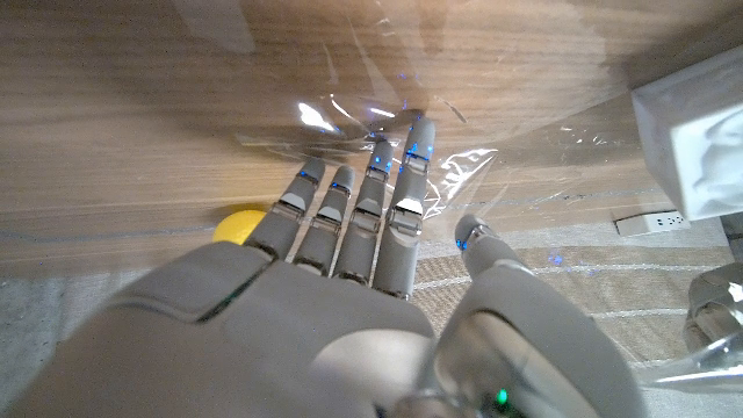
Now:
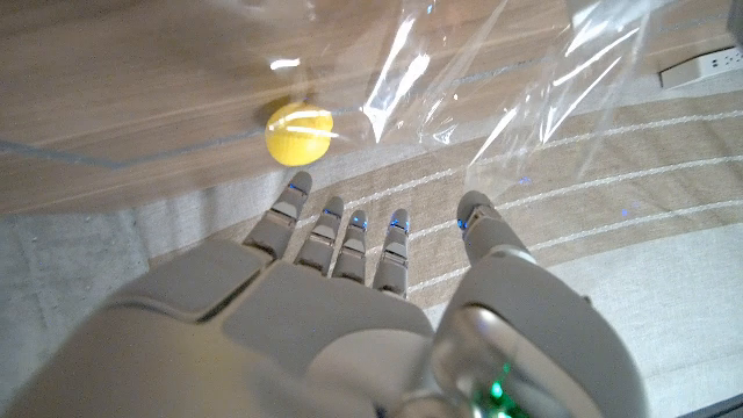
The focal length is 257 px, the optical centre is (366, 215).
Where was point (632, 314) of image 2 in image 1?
out of view
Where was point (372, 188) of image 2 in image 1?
hidden
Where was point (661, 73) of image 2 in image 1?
[615, 222]
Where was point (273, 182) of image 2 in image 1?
hidden
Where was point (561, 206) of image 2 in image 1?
hidden
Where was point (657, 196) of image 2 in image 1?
[632, 343]
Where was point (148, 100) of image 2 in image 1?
[81, 192]
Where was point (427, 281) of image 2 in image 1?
out of view
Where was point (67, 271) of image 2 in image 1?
out of view
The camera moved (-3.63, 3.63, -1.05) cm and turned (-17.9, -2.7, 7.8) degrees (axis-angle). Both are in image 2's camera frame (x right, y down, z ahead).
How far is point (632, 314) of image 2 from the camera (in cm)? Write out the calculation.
Match in image 1: out of view, so can't triangulate
Depth ≈ 61.9 cm
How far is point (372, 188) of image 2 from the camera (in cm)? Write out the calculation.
Match in image 1: hidden, so can't triangulate
Depth ≈ 56.3 cm
